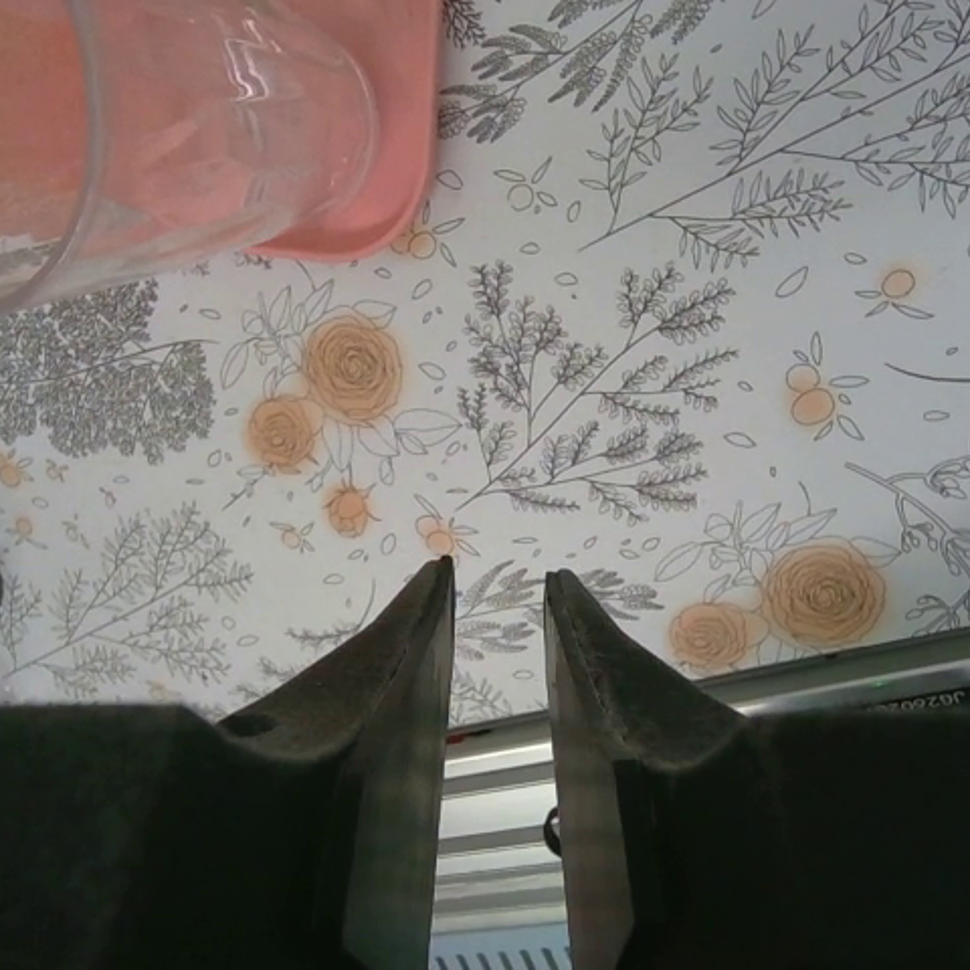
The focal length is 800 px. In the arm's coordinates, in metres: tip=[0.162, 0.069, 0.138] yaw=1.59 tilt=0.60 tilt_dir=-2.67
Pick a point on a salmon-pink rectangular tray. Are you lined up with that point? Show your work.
Salmon-pink rectangular tray: pixel (389, 35)
Going straight down, the gripper lands at: (617, 418)
Offset right in the picture ≈ -0.074 m
Offset up in the picture ≈ 0.117 m
Picture right, in the arm's axes = (cos(yaw), sin(yaw)) = (cos(1.59), sin(1.59)) = (-0.019, 1.000)
Picture up, in the arm's axes = (-sin(yaw), cos(yaw)) = (-1.000, -0.019)
Move = offset right * picture right + offset up * picture up = -0.074 * (-0.019, 1.000) + 0.117 * (-1.000, -0.019) = (-0.116, -0.076) m
Target = tip + move = (0.162, 0.069) + (-0.116, -0.076) = (0.046, -0.007) m
Distance to move = sqrt((-0.116)^2 + (-0.076)^2) = 0.139 m
Lined up (within 0.02 m)? 0.139 >= 0.02, so no
